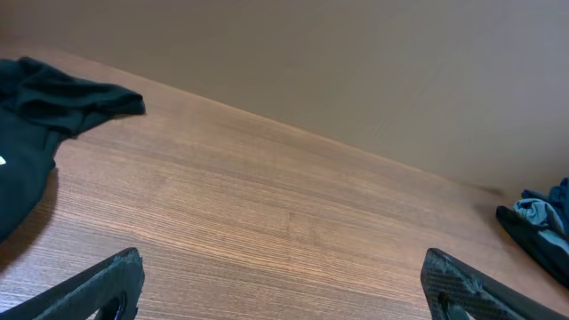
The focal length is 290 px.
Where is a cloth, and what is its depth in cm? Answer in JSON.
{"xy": [534, 210], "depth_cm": 54.1}
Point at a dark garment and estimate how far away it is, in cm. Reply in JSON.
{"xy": [538, 240], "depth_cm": 52.5}
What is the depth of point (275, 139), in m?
0.550
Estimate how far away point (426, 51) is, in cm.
54.5
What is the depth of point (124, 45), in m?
0.544
